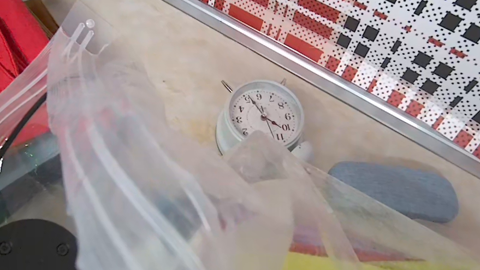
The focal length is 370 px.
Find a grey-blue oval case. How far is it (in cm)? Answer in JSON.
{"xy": [394, 192], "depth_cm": 48.7}
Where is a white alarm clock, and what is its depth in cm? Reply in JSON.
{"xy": [263, 115], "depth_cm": 48.1}
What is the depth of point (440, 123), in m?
0.552
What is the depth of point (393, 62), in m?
0.540
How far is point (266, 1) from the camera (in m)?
0.597
